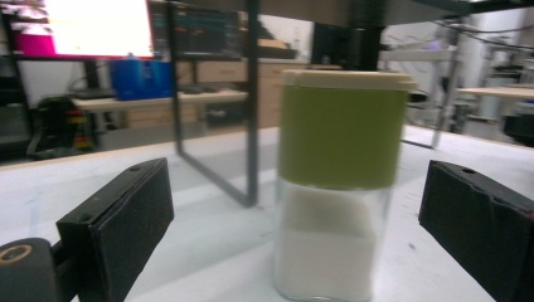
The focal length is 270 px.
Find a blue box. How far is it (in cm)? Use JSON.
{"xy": [141, 81], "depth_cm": 115.8}
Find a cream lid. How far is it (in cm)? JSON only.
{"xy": [318, 78], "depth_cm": 11.7}
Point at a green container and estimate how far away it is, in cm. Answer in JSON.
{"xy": [344, 106], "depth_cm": 11.9}
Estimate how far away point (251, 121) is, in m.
0.229
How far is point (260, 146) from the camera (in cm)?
44.5
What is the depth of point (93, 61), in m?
1.377
